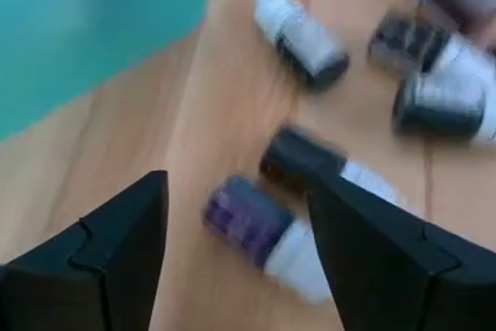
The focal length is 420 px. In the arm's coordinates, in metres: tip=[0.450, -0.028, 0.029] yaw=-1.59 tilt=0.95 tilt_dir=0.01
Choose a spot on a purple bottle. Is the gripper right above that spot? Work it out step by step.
Purple bottle: at (255, 223)
Going straight down, the gripper lands at: (240, 208)
Error right in the image ≈ 0.004 m
Error up in the image ≈ -0.005 m
Image right, in the arm's axes = (cos(yaw), sin(yaw)) = (cos(-1.59), sin(-1.59)) = (-0.019, -1.000)
Image up, in the arm's axes = (-sin(yaw), cos(yaw)) = (1.000, -0.019)
Move = error right × image right + error up × image up = 0.004 × (-0.019, -1.000) + (-0.005) × (1.000, -0.019) = (-0.005, -0.004) m
New position = tip + move = (0.450, -0.028) + (-0.005, -0.004) = (0.445, -0.032) m
Distance to move = √((-0.005)² + (-0.004)²) = 0.006 m
Lined up (within 0.02 m)? 0.006 < 0.02, so yes
